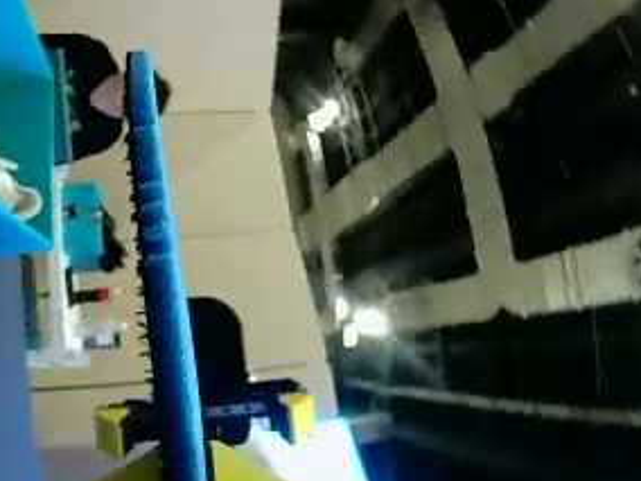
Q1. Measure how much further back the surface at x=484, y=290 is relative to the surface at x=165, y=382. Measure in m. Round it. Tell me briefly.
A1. 4.2 m behind.

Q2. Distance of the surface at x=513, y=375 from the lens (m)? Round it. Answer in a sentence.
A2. I'd say 4.0 m.

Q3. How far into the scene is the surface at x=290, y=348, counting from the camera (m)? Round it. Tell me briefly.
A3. Looks like 2.4 m.

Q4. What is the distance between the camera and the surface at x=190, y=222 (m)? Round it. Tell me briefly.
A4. Somewhere near 2.6 m.

